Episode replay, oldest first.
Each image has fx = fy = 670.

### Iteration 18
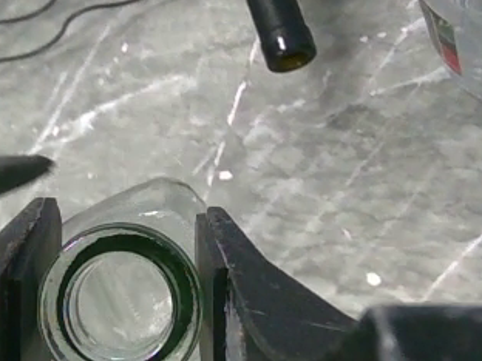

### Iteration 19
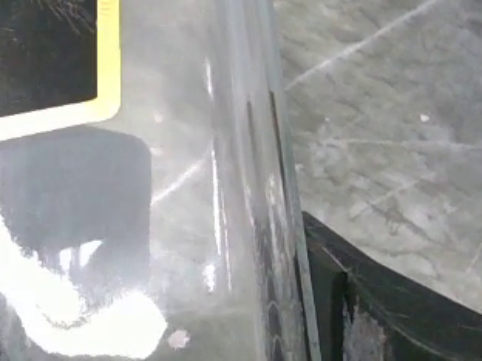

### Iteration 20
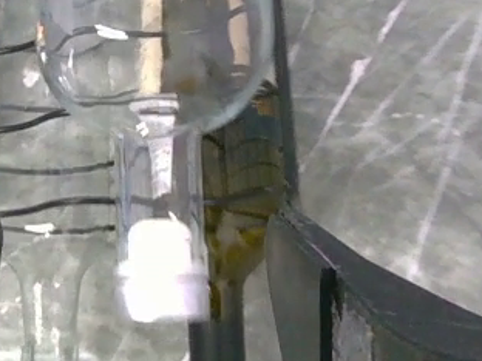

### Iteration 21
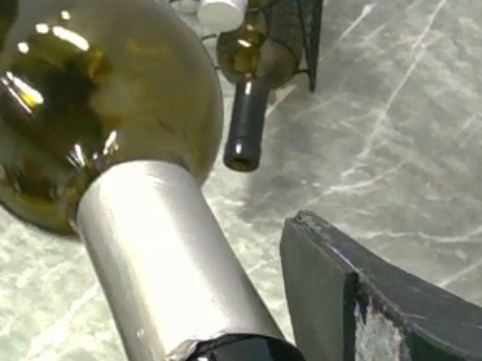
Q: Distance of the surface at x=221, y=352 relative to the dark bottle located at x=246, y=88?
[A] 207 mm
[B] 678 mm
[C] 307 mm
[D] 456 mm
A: D
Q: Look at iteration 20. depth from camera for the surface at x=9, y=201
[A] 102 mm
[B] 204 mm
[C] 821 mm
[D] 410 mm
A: D
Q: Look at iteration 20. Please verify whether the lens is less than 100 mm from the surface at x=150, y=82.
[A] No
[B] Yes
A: A
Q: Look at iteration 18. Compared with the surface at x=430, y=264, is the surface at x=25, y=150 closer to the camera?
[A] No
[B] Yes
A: A
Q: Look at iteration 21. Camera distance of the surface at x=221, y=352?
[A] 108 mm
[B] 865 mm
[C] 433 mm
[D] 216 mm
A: A
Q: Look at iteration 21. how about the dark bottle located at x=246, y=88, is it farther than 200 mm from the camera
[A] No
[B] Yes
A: B
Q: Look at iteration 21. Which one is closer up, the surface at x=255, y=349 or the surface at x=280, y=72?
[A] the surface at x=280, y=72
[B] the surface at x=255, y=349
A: B
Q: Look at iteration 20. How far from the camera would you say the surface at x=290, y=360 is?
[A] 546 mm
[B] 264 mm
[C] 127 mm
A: C
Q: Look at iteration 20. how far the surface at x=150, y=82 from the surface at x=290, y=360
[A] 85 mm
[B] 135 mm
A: B
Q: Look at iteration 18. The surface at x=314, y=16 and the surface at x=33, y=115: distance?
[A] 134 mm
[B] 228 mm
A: B
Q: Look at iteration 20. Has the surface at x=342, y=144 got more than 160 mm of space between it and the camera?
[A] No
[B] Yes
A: B
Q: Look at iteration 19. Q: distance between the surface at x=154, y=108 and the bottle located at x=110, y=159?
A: 12 mm
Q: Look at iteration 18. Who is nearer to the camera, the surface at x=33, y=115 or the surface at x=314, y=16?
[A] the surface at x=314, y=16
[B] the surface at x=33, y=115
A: A
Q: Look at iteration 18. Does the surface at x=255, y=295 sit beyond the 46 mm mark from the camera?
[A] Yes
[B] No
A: A
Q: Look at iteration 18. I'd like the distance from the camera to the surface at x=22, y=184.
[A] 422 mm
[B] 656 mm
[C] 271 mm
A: C
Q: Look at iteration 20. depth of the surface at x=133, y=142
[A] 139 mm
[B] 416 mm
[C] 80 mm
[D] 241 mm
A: D
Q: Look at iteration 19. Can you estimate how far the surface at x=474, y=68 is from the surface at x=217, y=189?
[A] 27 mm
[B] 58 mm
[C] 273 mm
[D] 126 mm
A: C
